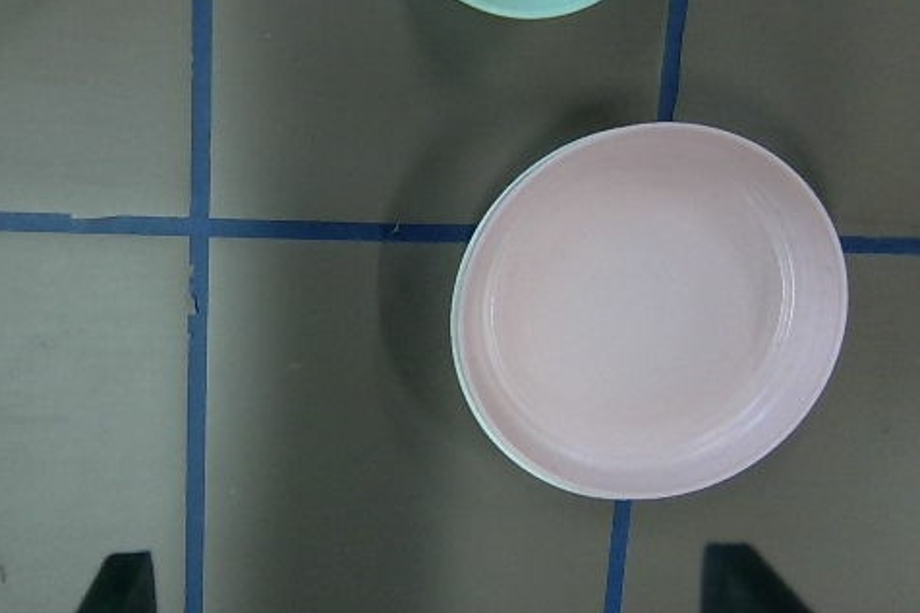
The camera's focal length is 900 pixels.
Q1. How wide is the pink plate, so I know how far to open the claw?
A1. 20.5 cm

Q2. Please tell me the depth of the pink plate as seen from the camera.
A2. 48.6 cm

